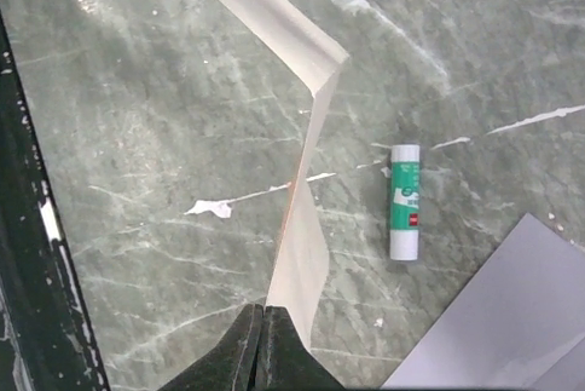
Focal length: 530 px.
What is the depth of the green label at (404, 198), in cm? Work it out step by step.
True span ~ 4.6 cm
Edges: (404, 162), (404, 229)
Span in the image = 229 - 162 = 67 px
Depth = focal length * true span / span in the image = 530 * 4.6 / 67 = 36.4 cm
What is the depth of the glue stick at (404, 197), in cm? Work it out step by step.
True span ~ 8.1 cm
Edges: (403, 260), (405, 144)
Span in the image = sqrt((405 - 403)**2 + (260 - 144)**2) = 116 px
Depth = focal length * true span / span in the image = 530 * 8.1 / 116 = 37.0 cm
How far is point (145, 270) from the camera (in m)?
0.413
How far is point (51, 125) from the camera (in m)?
0.408
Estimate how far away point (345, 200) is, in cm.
39.0
